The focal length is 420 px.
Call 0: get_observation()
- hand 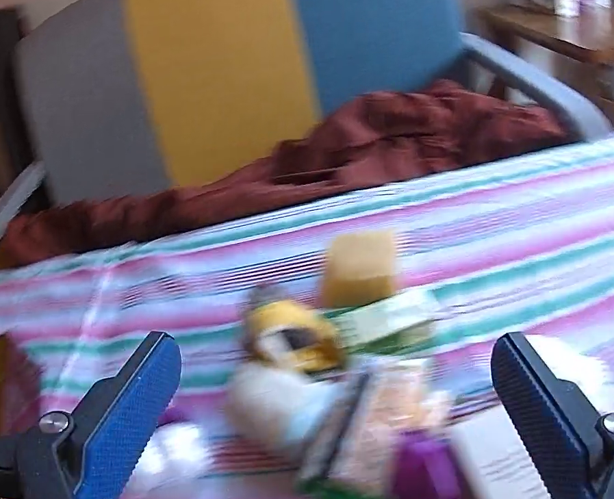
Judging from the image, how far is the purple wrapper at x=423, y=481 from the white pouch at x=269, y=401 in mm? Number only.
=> 106
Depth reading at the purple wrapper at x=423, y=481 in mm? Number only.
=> 173
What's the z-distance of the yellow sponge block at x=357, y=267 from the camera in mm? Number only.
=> 328
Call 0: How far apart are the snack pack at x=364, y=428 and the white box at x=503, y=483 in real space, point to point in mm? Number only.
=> 83
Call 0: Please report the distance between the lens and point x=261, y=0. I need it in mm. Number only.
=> 779
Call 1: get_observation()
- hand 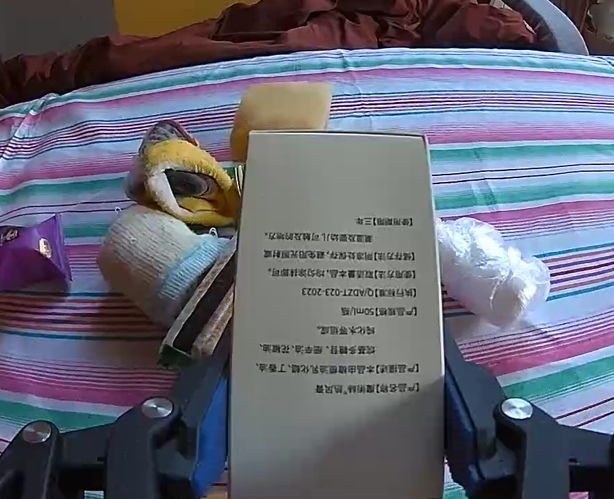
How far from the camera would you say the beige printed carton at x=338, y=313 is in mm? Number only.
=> 94
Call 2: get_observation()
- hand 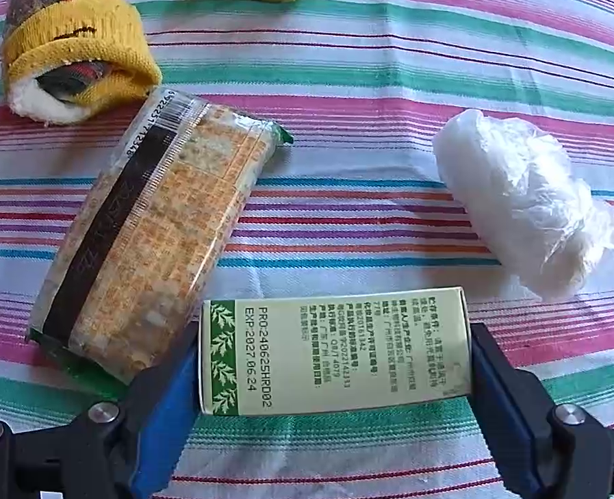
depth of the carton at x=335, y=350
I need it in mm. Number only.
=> 101
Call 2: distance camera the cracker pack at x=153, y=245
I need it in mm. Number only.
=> 119
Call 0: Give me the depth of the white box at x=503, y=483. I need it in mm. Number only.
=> 162
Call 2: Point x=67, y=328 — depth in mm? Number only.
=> 107
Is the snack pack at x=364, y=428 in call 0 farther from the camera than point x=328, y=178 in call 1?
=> Yes.
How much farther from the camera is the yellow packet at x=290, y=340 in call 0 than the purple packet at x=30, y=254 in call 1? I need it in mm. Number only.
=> 55
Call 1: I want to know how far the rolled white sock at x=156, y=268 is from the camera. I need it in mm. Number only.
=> 201
